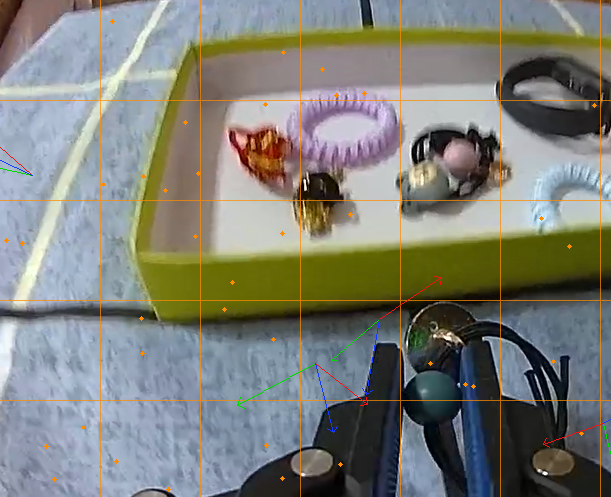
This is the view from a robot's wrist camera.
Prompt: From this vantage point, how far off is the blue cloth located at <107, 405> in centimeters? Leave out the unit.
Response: 16.3

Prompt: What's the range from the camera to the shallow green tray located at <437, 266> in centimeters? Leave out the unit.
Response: 16.8

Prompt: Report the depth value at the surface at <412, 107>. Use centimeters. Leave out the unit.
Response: 26.1

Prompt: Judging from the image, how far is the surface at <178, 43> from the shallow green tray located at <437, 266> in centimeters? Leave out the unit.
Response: 24.6

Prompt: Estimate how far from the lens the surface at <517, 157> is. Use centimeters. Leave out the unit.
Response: 23.2

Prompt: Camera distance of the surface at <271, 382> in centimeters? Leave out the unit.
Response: 16.8

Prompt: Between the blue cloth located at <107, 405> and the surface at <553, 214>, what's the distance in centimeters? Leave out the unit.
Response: 18.3

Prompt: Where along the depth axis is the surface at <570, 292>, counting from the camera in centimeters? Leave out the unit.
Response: 17.9

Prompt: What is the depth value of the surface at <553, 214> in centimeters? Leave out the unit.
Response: 20.0

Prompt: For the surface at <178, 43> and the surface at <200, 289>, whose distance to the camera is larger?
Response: surface at <178, 43>

